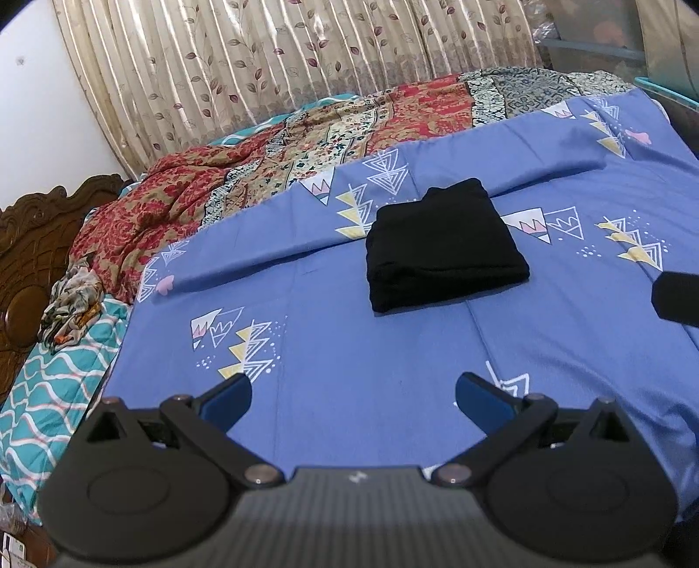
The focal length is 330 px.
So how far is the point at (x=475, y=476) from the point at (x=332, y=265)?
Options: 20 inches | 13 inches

20 inches

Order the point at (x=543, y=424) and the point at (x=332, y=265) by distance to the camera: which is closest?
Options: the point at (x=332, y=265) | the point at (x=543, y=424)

the point at (x=543, y=424)

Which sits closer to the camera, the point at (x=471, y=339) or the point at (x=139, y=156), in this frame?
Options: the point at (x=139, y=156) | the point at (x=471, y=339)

the point at (x=471, y=339)

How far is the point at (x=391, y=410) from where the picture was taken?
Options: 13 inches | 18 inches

13 inches

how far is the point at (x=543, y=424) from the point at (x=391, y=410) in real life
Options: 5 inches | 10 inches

10 inches

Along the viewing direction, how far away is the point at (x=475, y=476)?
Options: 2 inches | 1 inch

2 inches

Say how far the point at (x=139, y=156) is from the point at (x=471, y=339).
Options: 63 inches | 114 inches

63 inches

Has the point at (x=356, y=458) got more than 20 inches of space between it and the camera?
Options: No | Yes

No

